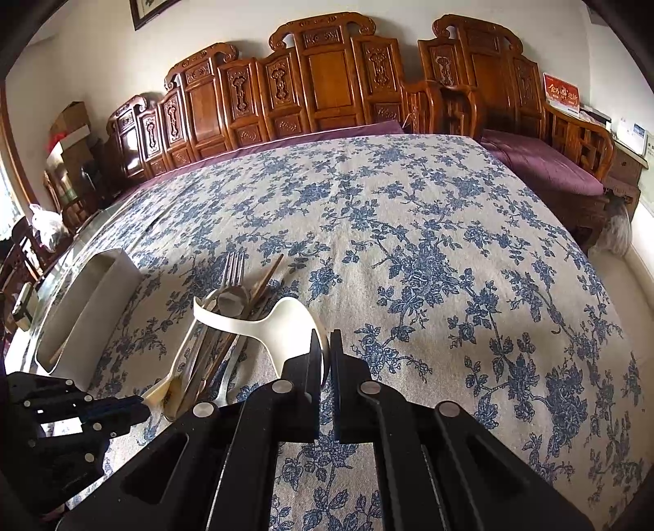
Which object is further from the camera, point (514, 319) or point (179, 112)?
point (179, 112)

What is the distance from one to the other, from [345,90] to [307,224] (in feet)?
3.422

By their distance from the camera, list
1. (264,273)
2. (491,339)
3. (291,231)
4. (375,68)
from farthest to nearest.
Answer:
(375,68) → (291,231) → (264,273) → (491,339)

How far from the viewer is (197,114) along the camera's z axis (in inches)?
42.41

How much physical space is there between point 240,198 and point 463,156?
424 millimetres

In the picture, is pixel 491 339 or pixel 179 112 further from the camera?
pixel 179 112

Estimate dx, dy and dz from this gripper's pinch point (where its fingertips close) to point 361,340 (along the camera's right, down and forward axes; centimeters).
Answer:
(2.6, 1.2, 5.3)

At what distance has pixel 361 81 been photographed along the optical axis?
90.9 centimetres

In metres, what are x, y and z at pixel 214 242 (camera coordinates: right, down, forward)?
(-0.148, -0.044, 0.313)

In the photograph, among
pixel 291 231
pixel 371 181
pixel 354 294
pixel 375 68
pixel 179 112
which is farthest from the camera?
pixel 179 112

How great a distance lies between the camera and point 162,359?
19.5 centimetres

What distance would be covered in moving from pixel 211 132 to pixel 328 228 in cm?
129.9

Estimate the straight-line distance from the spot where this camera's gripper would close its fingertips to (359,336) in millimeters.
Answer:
61

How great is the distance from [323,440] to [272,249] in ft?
0.669

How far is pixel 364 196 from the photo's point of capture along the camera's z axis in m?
0.325

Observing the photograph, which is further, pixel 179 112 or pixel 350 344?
pixel 179 112

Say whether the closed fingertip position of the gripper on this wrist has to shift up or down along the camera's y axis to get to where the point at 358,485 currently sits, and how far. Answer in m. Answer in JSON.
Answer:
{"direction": "down", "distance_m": 0.088}

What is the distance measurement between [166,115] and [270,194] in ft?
4.675

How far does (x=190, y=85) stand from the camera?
38.19 inches

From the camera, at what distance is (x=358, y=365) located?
0.094m

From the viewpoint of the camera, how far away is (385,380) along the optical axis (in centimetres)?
15.6

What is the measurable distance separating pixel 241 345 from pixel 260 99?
1282 millimetres

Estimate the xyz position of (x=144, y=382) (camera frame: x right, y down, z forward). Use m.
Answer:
(-0.172, 0.101, 0.178)

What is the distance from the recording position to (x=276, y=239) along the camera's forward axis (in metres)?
0.290

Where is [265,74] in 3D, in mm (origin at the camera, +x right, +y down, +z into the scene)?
(-304, -1009, 940)

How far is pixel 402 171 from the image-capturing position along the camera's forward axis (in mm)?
369

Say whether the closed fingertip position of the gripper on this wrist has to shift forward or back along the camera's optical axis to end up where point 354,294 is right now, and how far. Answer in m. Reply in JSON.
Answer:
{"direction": "forward", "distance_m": 0.084}
